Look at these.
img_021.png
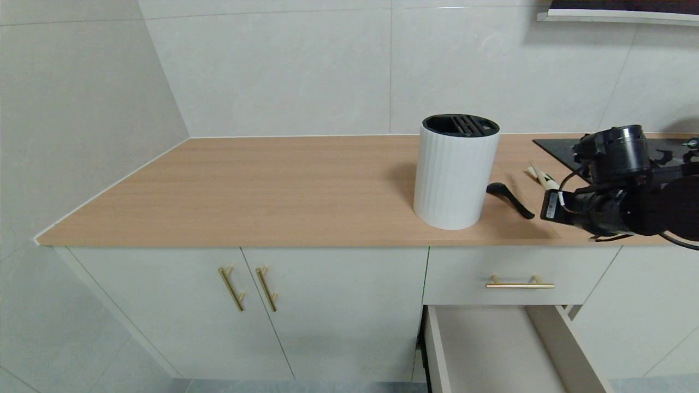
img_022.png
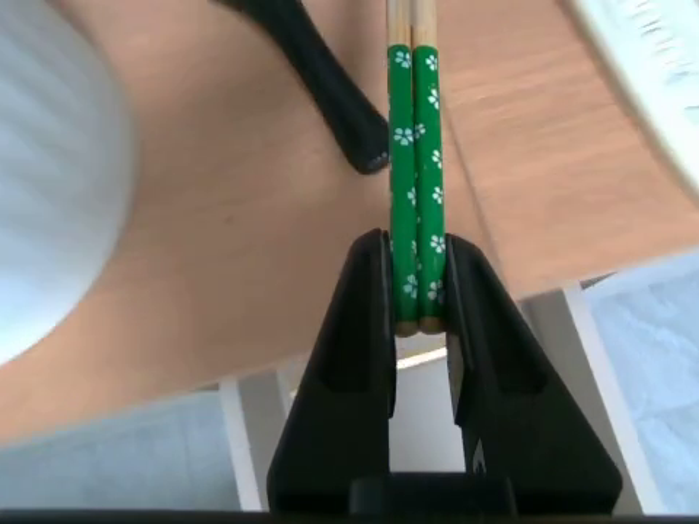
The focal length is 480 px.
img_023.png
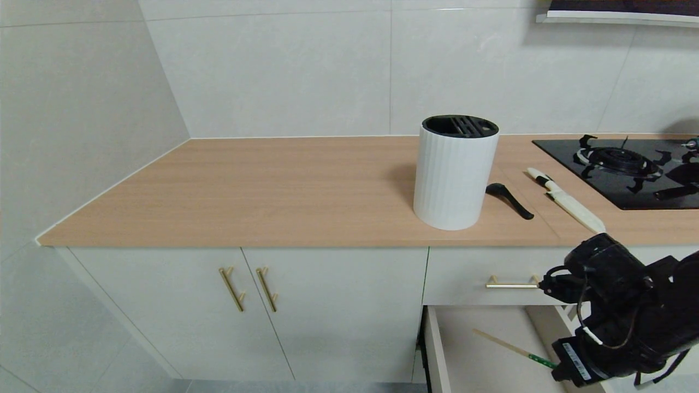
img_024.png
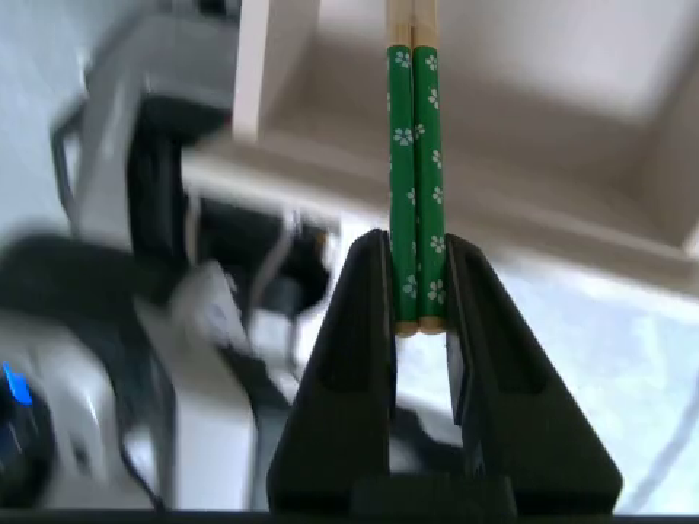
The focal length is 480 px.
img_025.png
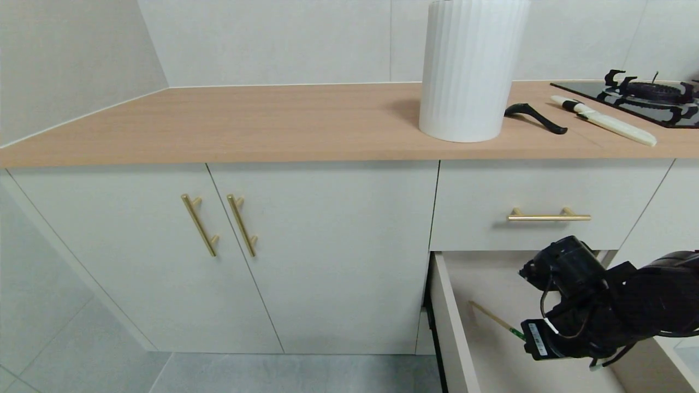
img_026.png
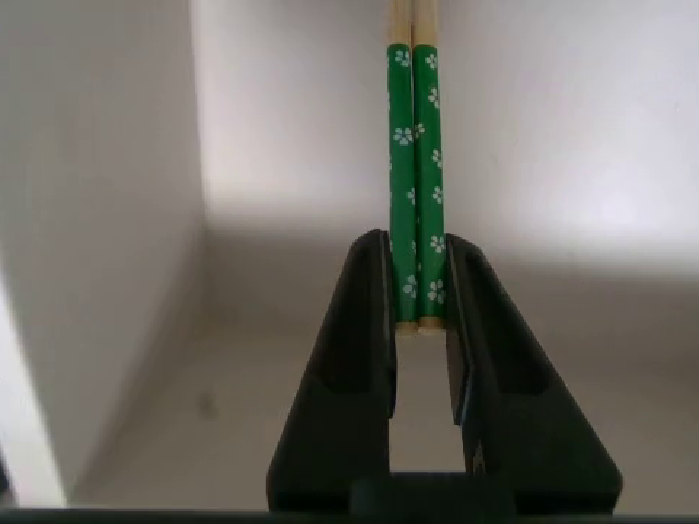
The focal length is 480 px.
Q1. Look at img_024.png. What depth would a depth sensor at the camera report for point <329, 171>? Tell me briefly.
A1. The z-distance from the camera to point <329, 171> is 0.342 m.

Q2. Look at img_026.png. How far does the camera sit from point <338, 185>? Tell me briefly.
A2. Point <338, 185> is at a depth of 0.267 m.

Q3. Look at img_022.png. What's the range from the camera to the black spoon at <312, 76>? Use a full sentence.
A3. In camera coordinates, the black spoon at <312, 76> has a depth of 0.207 m.

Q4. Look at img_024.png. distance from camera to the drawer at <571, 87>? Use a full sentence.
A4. From the look of it, the drawer at <571, 87> is 0.405 m from the camera.

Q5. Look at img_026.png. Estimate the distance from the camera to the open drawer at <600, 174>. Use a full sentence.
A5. Along the camera's viewing axis, the open drawer at <600, 174> is 0.245 m out.

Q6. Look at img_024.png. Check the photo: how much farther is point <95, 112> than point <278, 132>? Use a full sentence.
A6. The depth gap between point <278, 132> and the farther point <95, 112> is 0.293 m.

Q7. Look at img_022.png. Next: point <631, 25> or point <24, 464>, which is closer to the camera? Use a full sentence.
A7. Comparing point <631, 25> with point <24, 464>, the nearer to the camera is point <631, 25>.

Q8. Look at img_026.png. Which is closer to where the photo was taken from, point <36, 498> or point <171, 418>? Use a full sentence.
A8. Between point <171, 418> and point <36, 498>, the nearer to the camera turns out to be point <36, 498>.

